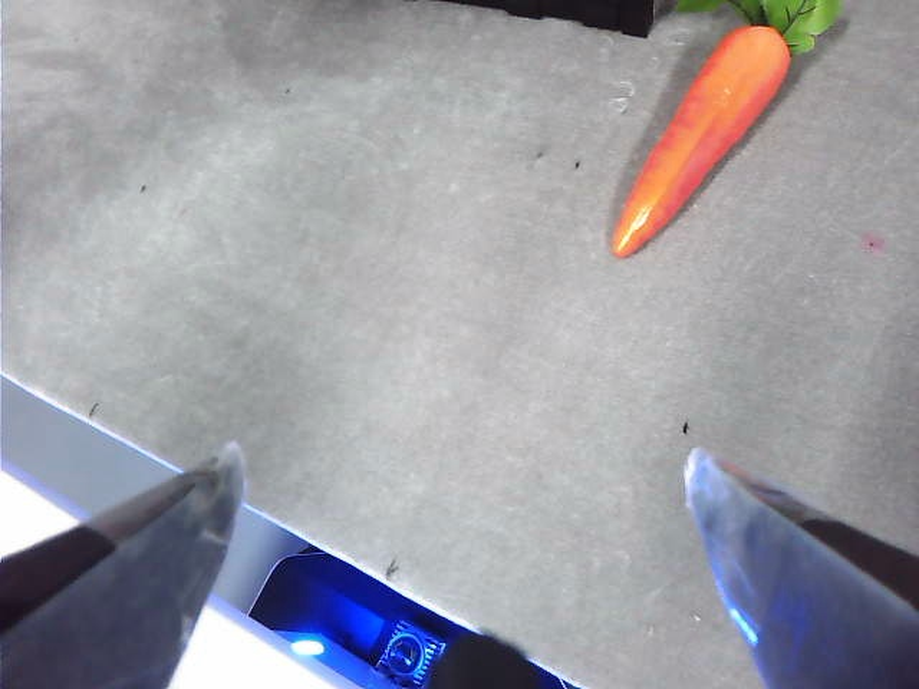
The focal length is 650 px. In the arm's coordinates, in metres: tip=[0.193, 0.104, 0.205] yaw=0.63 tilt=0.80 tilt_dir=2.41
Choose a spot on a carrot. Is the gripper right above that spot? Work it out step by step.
Carrot: pixel (738, 82)
Spot straight below the gripper: (548, 557)
Gap right in the image ≈ 0.109 m
Gap up in the image ≈ 0.230 m
Image right, in the arm's axes = (cos(yaw), sin(yaw)) = (cos(0.63), sin(0.63)) = (0.808, 0.589)
Image up, in the arm's axes = (-sin(yaw), cos(yaw)) = (-0.589, 0.808)
Move = gap right * image right + gap up * image up = 0.109 * (0.808, 0.589) + 0.230 * (-0.589, 0.808) = (-0.047, 0.250) m
New position = tip + move = (0.193, 0.104) + (-0.047, 0.250) = (0.146, 0.354) m
Distance to move = sqrt((-0.047)^2 + 0.250^2) = 0.254 m
Lined up (within 0.02 m)? 0.254 >= 0.02, so no
